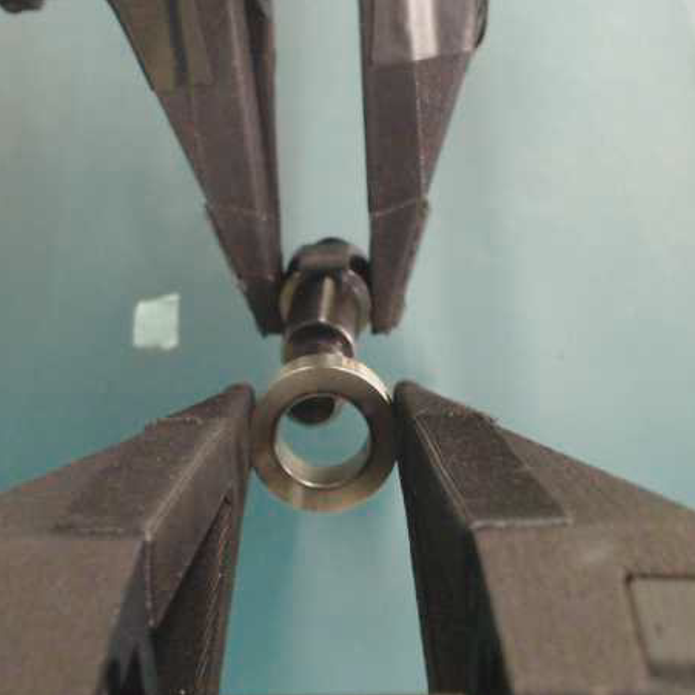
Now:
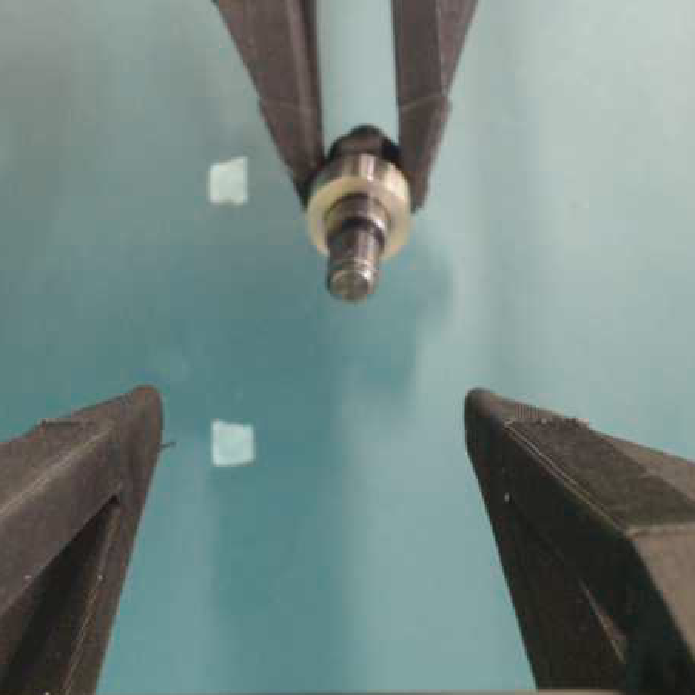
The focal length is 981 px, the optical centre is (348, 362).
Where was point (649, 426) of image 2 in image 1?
hidden
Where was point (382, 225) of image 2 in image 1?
moved
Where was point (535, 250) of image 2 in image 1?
[532, 387]
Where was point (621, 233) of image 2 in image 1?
[635, 367]
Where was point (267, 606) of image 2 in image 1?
out of view
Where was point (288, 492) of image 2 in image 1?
out of view
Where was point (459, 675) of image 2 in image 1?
out of view
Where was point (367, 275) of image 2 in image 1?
moved
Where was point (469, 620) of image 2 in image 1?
out of view
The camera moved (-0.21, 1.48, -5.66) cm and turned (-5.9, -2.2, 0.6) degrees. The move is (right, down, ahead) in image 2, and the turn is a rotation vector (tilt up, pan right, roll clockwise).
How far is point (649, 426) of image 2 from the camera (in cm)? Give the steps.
Match in image 1: hidden, so can't triangulate
Depth ≈ 27.4 cm
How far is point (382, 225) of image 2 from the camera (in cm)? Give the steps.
Match in image 1: it moved, so can't triangulate
Depth ≈ 18.1 cm
